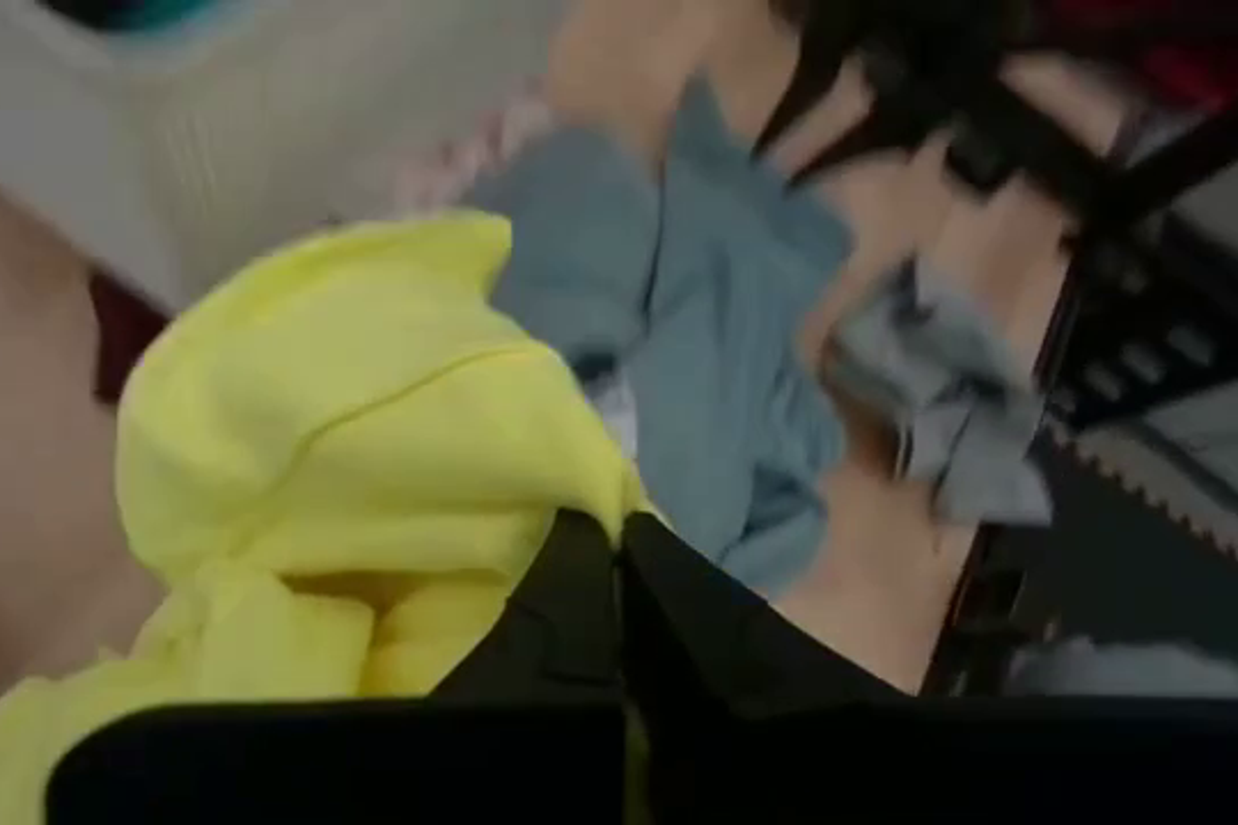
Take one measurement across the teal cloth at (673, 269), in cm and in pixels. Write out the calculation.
Actual size: about 27.4 cm
Endpoints: (563, 132), (831, 466)
Apparent size = sqrt((831 - 563)^2 + (466 - 132)^2) = 428 px
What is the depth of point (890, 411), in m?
0.51
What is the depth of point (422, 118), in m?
0.40
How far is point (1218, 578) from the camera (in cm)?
57.4
